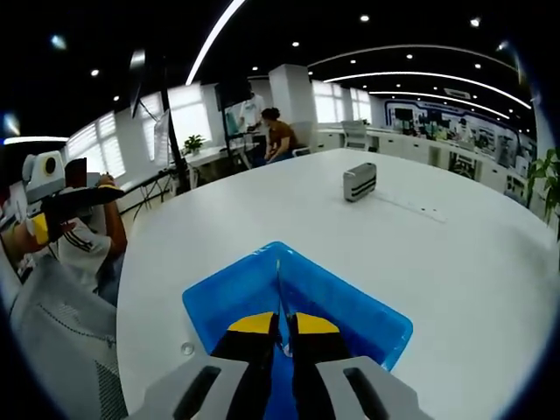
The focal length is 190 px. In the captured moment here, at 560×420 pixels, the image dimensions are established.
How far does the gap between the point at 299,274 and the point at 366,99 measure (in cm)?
732.3

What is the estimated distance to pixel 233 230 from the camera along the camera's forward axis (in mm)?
344

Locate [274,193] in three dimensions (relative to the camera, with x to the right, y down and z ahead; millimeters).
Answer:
(-21, -77, 479)

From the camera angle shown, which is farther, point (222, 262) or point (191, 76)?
point (191, 76)

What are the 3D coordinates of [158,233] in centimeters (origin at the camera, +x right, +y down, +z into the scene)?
(-30.2, 2.4, 38.0)

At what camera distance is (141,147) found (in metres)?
2.802

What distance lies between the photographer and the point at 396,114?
3505 millimetres

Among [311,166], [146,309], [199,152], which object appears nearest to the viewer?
[146,309]

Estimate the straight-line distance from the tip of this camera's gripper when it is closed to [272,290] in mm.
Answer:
84

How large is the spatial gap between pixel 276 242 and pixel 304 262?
43mm

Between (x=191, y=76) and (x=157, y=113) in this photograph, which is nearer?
(x=191, y=76)

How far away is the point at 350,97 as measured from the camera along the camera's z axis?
4746mm

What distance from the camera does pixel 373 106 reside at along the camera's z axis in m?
5.236

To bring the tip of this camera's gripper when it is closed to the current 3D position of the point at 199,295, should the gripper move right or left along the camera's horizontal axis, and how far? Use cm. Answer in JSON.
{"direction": "left", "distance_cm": 8.3}

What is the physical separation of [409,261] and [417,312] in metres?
0.086

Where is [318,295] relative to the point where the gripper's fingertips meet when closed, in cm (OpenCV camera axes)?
(3.1, 0.9, 4.4)

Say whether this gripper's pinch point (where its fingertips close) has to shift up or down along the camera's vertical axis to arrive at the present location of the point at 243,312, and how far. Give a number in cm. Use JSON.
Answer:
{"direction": "down", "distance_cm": 3.7}

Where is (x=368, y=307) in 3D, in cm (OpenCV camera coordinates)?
(6.7, 6.5, 12.1)

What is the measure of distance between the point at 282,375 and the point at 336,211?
0.304 m

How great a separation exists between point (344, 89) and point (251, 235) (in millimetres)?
6339

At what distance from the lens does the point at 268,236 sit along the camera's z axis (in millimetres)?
313

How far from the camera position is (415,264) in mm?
202

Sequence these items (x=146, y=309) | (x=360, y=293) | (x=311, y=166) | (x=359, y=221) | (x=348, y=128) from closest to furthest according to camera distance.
(x=360, y=293)
(x=146, y=309)
(x=359, y=221)
(x=311, y=166)
(x=348, y=128)

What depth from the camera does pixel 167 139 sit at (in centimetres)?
55.8

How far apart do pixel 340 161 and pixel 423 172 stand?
0.357 metres

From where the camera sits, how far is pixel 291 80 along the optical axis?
2.863m

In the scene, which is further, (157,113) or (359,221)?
(157,113)
